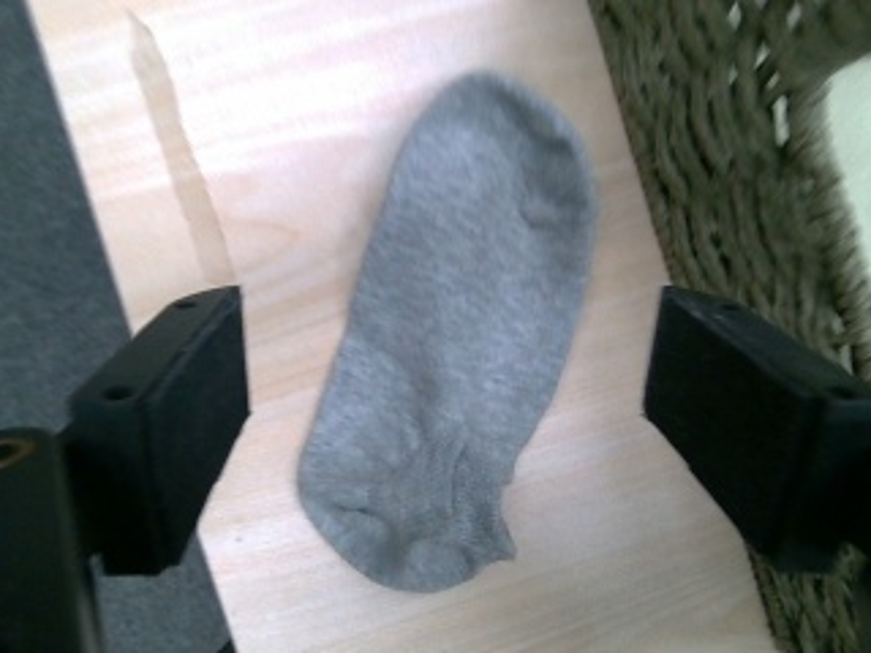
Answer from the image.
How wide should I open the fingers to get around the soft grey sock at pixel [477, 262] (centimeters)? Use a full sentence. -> The span of the soft grey sock at pixel [477, 262] from edge to edge is 6.9 cm.
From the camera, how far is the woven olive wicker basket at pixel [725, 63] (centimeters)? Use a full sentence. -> The z-distance from the camera to the woven olive wicker basket at pixel [725, 63] is 13.9 cm.
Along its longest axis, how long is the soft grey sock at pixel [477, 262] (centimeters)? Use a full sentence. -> End to end, the soft grey sock at pixel [477, 262] spans about 16.2 cm.
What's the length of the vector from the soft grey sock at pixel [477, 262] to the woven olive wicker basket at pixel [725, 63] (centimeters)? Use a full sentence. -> As the crow flies, the soft grey sock at pixel [477, 262] to the woven olive wicker basket at pixel [725, 63] is 8.1 cm.
